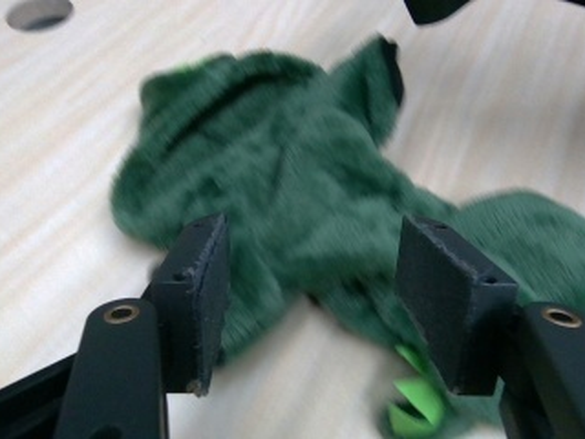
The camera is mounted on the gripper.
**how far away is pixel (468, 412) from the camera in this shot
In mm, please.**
Around 151 millimeters

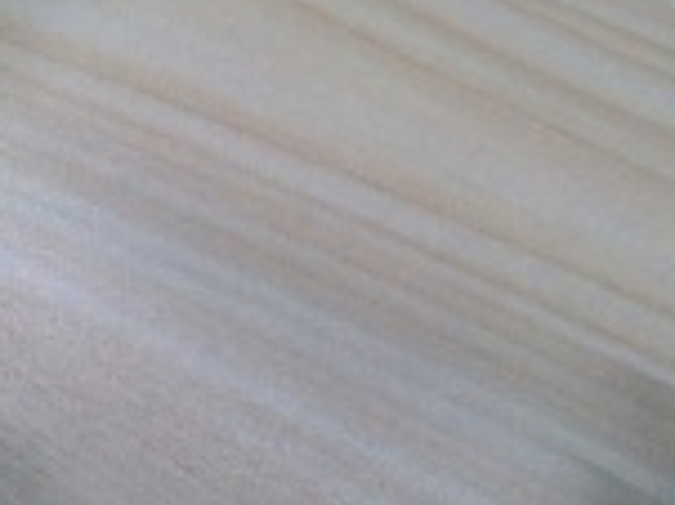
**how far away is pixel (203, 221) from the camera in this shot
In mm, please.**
Around 123 millimeters

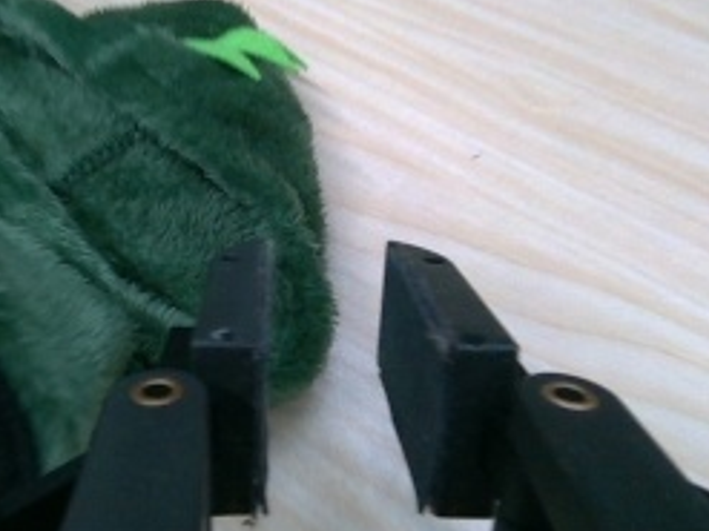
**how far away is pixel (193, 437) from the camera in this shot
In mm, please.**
Around 61 millimeters

